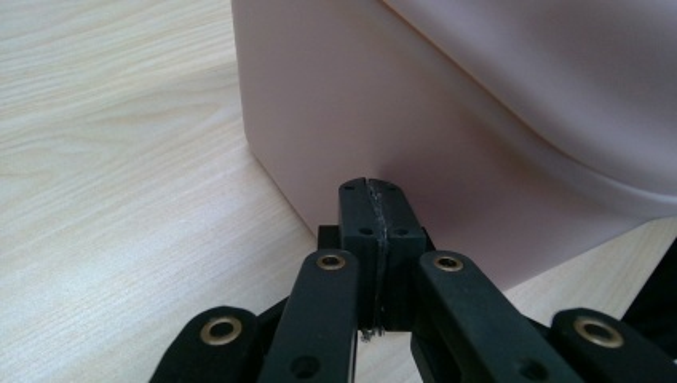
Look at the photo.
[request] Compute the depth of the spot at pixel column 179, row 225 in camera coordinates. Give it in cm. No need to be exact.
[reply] The spot at pixel column 179, row 225 sits 17 cm from the camera.
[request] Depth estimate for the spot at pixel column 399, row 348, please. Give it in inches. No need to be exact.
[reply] Seen from the camera, the spot at pixel column 399, row 348 lies at a depth of 6 in.
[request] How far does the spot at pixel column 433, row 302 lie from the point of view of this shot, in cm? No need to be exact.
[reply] The spot at pixel column 433, row 302 appears at a camera distance of 7 cm.
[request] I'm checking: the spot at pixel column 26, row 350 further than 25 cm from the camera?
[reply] no
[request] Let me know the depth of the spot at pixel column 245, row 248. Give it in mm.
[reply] The camera sees the spot at pixel column 245, row 248 at a depth of 170 mm.
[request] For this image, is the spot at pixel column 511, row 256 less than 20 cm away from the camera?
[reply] yes
